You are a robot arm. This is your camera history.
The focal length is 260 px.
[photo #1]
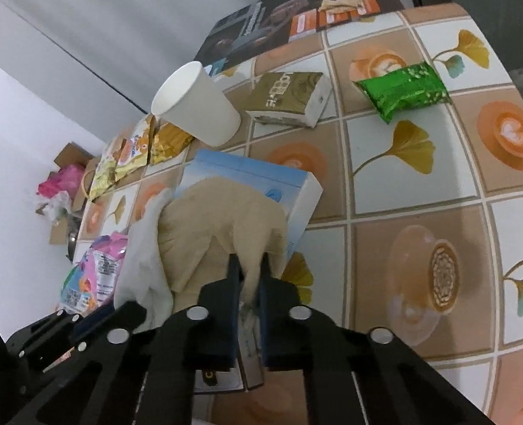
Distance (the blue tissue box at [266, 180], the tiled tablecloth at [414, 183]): 103 mm.
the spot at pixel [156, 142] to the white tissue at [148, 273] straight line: 253 mm.
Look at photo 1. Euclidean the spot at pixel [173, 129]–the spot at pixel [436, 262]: 327 mm.
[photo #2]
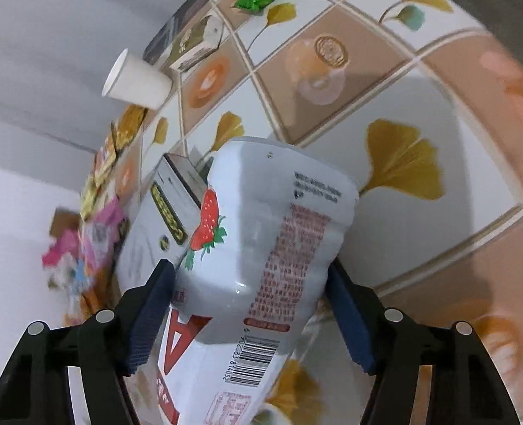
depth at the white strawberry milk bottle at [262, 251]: 83 mm.
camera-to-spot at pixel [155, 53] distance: 608 mm.
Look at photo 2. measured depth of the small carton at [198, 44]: 235 mm.
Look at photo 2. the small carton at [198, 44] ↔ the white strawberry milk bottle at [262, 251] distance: 256 mm.
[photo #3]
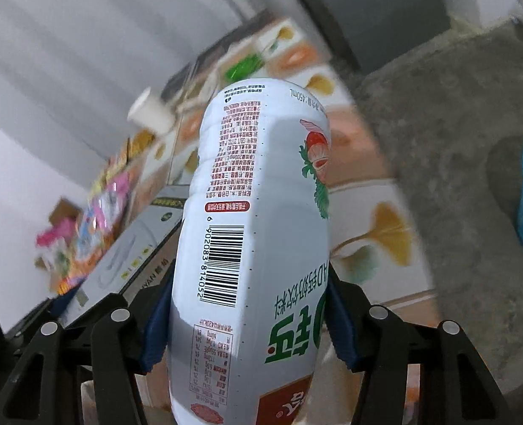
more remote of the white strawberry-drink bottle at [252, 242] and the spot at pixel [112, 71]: The spot at pixel [112, 71].
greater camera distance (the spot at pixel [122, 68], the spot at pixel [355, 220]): The spot at pixel [122, 68].
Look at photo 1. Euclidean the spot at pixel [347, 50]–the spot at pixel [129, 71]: 1128 mm.
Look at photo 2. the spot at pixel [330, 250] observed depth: 92 mm.
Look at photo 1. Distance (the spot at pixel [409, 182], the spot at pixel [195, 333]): 155 mm.
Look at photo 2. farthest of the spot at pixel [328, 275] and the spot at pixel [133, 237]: The spot at pixel [133, 237].
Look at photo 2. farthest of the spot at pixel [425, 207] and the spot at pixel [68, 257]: The spot at pixel [68, 257].
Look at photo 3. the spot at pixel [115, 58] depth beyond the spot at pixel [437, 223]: 389 mm.
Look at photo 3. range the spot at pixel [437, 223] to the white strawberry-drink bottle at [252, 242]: 613 mm.
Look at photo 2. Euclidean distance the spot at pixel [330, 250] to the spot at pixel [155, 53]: 774 mm.
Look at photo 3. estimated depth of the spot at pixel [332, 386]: 124 mm.
